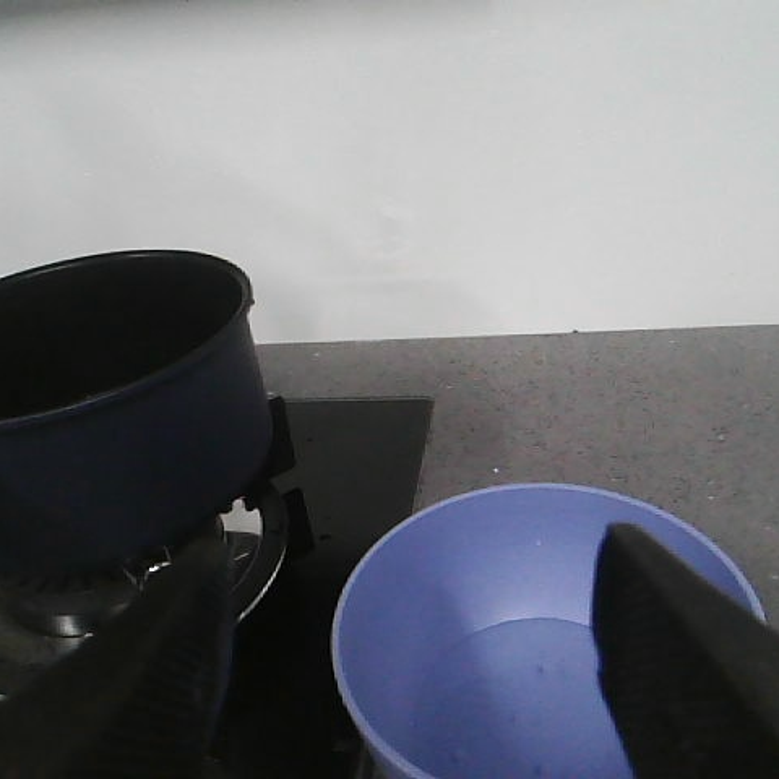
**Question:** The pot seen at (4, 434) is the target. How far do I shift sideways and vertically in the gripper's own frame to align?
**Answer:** Left: 15.1 cm, down: 5.5 cm

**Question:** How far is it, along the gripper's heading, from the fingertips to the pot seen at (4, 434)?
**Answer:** 17.4 cm

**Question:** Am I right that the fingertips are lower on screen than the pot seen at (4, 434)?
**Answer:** Yes

